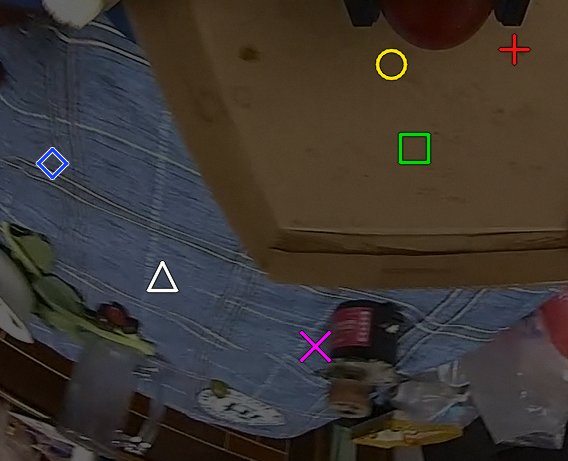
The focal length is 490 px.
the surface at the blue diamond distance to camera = 13.9 inches.
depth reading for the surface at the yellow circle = 8.2 inches.
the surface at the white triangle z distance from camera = 16.9 inches.
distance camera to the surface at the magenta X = 18.1 inches.
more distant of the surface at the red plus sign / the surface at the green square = The surface at the green square.
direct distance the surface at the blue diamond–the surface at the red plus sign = 13.1 inches.
